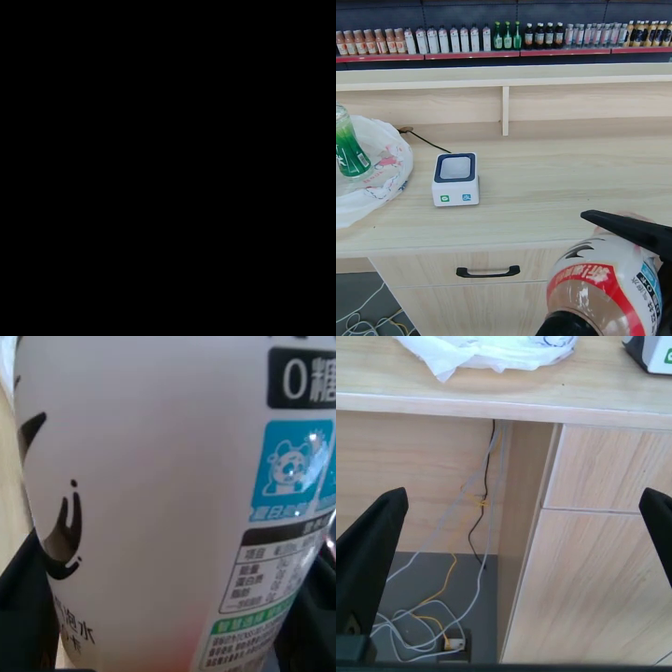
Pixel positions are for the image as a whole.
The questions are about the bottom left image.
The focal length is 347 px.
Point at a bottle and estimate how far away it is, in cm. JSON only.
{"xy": [158, 490], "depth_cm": 5.5}
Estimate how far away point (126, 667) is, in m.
0.078
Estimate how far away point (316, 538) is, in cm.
6.8
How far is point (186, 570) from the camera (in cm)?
6.2
